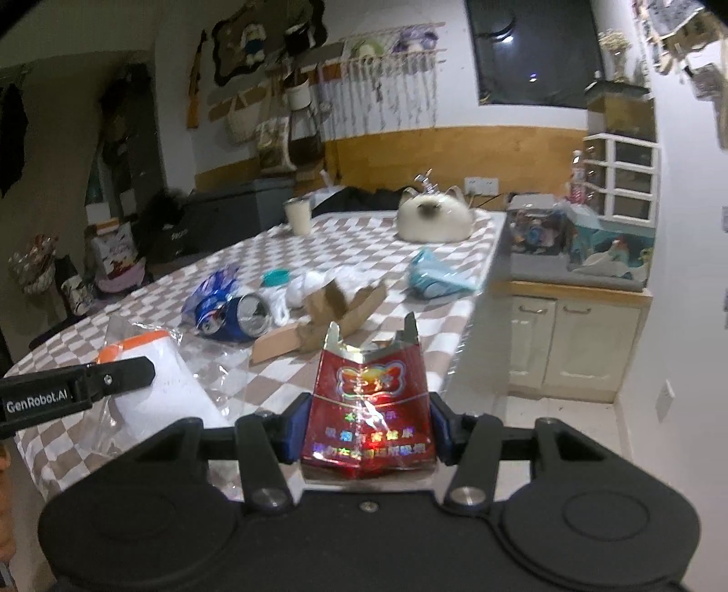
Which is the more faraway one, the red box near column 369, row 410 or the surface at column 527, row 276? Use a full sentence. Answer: Measured from the camera, the farther of the red box near column 369, row 410 and the surface at column 527, row 276 is the surface at column 527, row 276.
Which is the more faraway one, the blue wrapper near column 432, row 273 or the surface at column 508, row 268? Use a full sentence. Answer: Measured from the camera, the farther of the blue wrapper near column 432, row 273 and the surface at column 508, row 268 is the surface at column 508, row 268.
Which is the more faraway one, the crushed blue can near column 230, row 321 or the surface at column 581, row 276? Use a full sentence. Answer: Measured from the camera, the farther of the crushed blue can near column 230, row 321 and the surface at column 581, row 276 is the surface at column 581, row 276.
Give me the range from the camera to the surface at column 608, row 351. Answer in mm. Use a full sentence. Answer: In this image, the depth of the surface at column 608, row 351 is roughly 1047 millimeters.
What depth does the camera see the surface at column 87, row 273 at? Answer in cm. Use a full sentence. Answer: The distance from the camera to the surface at column 87, row 273 is 195.3 centimeters.
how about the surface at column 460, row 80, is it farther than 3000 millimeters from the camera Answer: no
